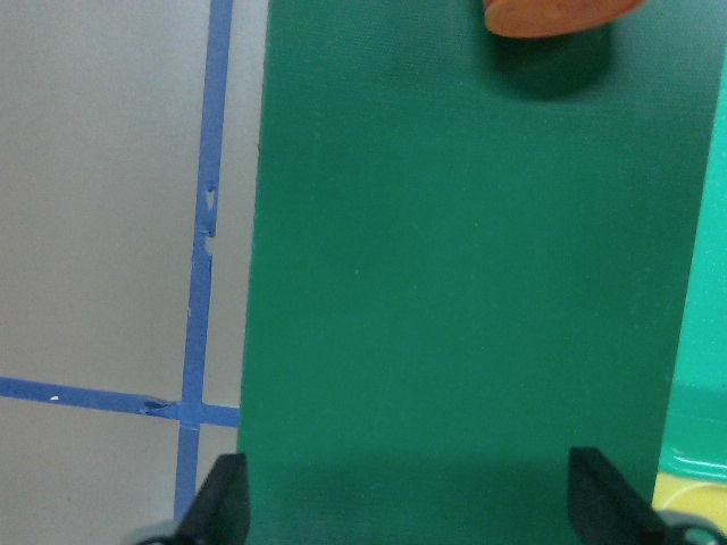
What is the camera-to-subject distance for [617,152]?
0.174 m

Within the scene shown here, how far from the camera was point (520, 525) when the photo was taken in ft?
0.620

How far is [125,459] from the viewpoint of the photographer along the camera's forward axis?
0.263 meters

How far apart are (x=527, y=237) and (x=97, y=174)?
0.651 ft

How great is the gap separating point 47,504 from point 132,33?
0.238 m

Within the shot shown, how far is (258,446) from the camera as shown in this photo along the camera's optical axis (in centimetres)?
18.7

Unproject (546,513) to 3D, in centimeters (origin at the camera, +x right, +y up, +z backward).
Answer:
(6.3, -8.8, -18.8)

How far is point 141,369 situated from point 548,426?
7.47 inches

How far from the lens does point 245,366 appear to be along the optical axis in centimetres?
18.3

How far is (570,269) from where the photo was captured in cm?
17.9

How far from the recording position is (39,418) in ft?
0.861

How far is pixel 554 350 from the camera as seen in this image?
182 mm

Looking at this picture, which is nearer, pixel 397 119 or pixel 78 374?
pixel 397 119

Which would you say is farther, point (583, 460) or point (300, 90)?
point (300, 90)

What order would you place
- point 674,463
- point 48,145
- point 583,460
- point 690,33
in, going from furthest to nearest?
point 48,145, point 674,463, point 690,33, point 583,460

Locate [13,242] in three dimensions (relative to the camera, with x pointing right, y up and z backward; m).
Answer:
(-0.173, 0.013, -0.253)

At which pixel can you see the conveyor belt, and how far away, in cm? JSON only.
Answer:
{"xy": [454, 285], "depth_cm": 18.0}

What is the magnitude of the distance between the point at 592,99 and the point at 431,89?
0.053 meters
